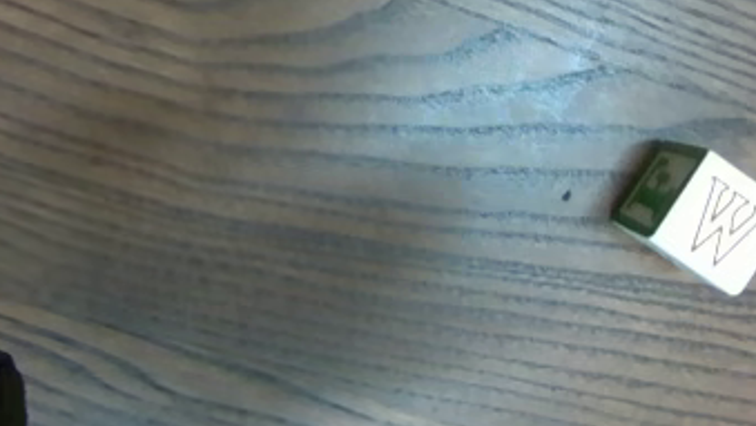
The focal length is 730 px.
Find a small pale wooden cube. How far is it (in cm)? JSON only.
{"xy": [699, 213], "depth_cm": 19.5}
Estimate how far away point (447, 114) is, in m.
0.218
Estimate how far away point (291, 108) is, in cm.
21.3
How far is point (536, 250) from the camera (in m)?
0.223
